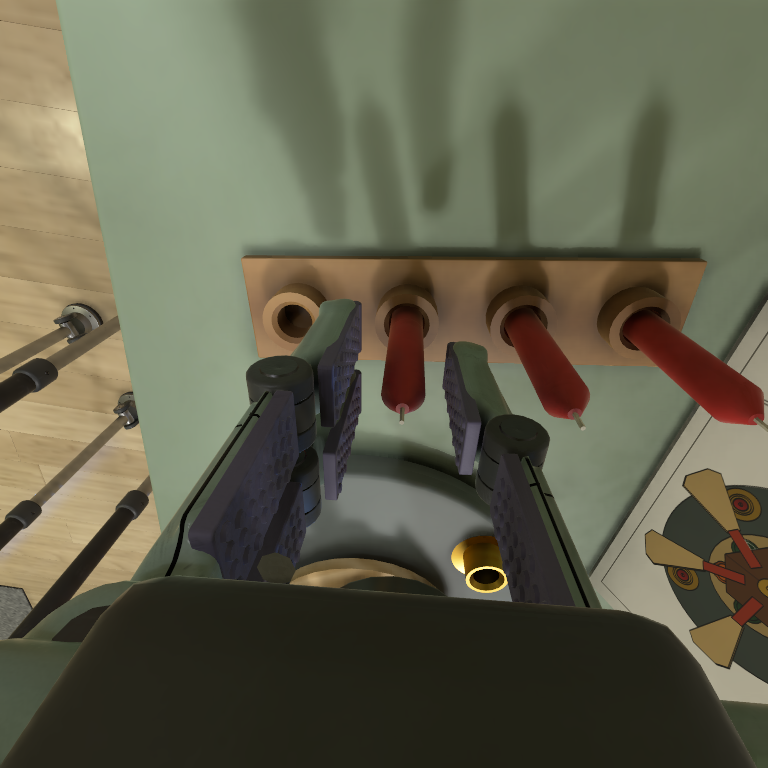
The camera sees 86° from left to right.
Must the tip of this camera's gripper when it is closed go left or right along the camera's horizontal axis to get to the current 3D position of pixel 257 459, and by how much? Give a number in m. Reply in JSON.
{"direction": "left", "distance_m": 0.027}

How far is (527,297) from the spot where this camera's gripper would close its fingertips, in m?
0.075

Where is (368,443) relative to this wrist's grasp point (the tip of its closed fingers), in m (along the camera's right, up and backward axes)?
(-0.015, -0.033, -0.107)

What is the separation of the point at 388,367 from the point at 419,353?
0.049 feet

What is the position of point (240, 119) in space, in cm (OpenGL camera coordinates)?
(-5.7, 10.4, -16.2)

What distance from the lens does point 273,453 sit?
0.077m

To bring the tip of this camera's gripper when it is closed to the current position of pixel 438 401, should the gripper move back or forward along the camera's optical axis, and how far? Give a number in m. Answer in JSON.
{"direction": "forward", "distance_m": 0.089}

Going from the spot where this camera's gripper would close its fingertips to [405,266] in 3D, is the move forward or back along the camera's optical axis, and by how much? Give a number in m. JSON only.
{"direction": "forward", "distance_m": 0.048}

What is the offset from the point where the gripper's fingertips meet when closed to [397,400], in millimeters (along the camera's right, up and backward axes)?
(-2, -4, 10)

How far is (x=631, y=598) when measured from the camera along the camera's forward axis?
9.92 inches

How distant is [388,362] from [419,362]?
10 mm

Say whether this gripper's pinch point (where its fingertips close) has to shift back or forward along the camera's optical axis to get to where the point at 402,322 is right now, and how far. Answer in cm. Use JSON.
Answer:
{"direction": "forward", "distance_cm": 3.2}

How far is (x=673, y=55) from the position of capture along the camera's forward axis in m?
0.144

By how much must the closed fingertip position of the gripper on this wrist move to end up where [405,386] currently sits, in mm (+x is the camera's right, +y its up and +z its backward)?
(1, 0, 8)

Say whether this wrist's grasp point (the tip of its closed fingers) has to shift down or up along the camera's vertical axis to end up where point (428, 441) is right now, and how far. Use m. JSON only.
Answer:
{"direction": "down", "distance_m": 0.032}

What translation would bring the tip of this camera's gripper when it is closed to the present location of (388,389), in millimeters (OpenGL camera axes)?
(-4, -1, 6)

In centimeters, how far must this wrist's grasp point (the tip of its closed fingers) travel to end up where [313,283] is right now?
8.1

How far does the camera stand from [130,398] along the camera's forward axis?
1.152m

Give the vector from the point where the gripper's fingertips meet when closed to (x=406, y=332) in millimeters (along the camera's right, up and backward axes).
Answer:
(3, 20, -22)

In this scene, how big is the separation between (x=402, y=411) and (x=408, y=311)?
67mm
